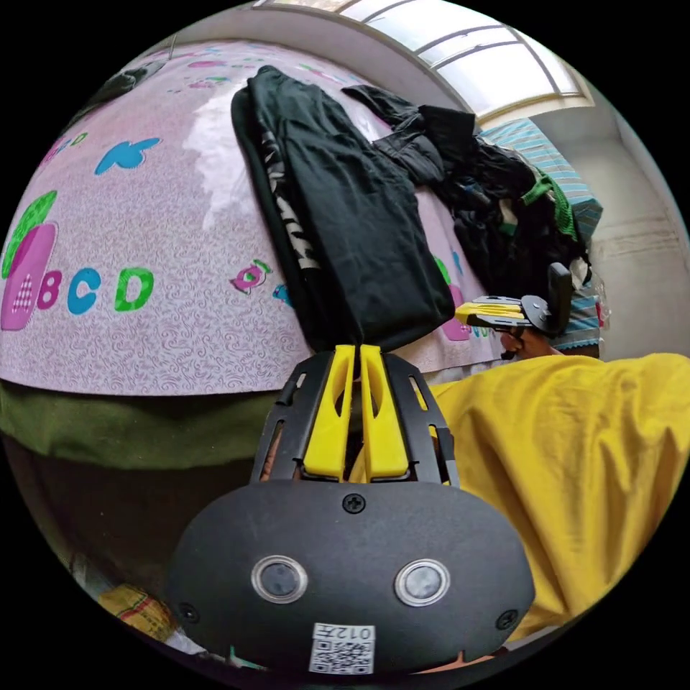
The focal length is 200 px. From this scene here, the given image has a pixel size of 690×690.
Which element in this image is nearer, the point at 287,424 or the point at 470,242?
the point at 287,424

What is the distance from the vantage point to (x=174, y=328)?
11.0cm

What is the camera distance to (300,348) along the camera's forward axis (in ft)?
0.585

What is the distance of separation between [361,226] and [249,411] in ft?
0.746

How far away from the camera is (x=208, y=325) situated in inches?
4.98

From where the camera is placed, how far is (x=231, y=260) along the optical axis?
0.473ft

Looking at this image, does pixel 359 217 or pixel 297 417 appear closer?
pixel 297 417

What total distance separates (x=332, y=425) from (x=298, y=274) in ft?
0.475

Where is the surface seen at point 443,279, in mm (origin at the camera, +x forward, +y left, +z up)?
(273, -146, 107)

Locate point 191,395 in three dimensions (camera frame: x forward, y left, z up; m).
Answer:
(0.110, 0.105, -0.030)

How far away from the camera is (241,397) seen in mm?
139

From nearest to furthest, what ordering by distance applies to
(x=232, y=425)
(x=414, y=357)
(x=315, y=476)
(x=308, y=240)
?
(x=315, y=476), (x=232, y=425), (x=308, y=240), (x=414, y=357)

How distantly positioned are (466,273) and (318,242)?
490mm

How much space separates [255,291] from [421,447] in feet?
0.535

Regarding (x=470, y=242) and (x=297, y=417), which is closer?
(x=297, y=417)

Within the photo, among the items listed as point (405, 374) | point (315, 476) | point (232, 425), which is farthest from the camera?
point (232, 425)

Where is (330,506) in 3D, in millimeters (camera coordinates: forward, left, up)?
(46, 4, -43)

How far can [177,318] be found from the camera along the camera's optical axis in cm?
11.2

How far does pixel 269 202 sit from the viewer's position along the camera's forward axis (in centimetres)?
16.3

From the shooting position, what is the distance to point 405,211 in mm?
279

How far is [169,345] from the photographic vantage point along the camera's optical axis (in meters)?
0.106

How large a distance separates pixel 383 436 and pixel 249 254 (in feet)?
0.578

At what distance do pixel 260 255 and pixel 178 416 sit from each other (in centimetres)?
15.1
